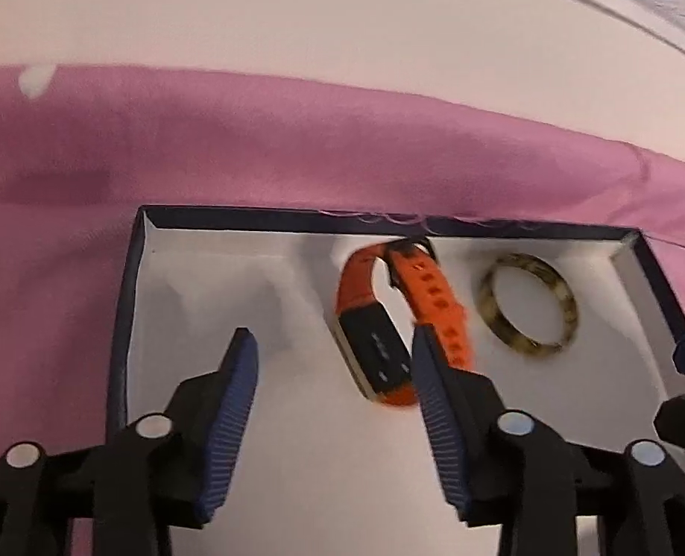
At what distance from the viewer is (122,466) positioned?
0.224ft

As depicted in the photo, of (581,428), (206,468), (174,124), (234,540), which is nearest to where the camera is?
(206,468)

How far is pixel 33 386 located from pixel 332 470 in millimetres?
124

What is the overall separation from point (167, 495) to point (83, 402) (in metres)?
0.114

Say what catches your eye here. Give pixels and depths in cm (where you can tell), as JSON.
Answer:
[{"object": "open box", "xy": [127, 308], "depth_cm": 15.7}, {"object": "tortoiseshell bangle", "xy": [529, 308]}, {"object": "orange smart band", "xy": [387, 329]}]

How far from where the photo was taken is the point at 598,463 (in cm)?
7.5

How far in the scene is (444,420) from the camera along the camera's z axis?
93 millimetres

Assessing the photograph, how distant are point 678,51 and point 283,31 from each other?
290 mm

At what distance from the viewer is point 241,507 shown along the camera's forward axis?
0.149 m

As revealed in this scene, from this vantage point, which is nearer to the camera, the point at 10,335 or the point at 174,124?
the point at 10,335

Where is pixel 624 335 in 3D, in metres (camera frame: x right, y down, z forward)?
(0.174, 0.041, 0.245)

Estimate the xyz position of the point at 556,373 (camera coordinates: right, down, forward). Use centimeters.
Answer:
(11.0, 5.2, 21.6)

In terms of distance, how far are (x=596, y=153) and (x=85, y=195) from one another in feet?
1.131

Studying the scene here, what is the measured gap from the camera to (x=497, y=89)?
264 mm

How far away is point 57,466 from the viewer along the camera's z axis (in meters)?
0.072

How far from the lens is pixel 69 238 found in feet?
0.638

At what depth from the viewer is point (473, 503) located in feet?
0.229

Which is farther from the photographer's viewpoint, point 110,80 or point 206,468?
point 110,80
